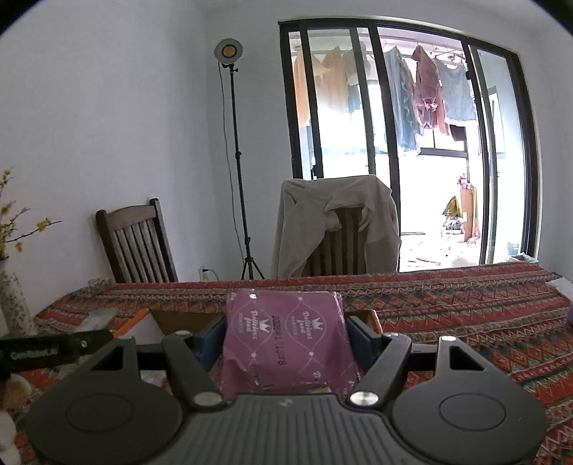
Question: Tell me the distance from the camera to the beige jacket at [307, 218]. Tell me briefly.
Answer: 112.8 centimeters.

Question: how far away is pixel [303, 229] from the camera in this shot
Tell me briefly.
Answer: Close to 113.9 centimeters.

Question: Tell me how far into the scene the purple snack packet at [287, 340] sits, measured from the camera. Tell me briefly.
Answer: Roughly 11.5 centimeters.

Question: What's the range from the camera to pixel [127, 153]? Tell me briefly.
Answer: Approximately 91.0 centimeters.

Question: Which one's further back, pixel [92, 249] or the dark wooden chair at [136, 247]? Tell me briefly.
Answer: Looks like the dark wooden chair at [136, 247].

Question: Let me check the distance from the dark wooden chair at [136, 247] to the beige jacket at [307, 218]. Tell me briefly.
Answer: My estimate is 72.4 centimeters.

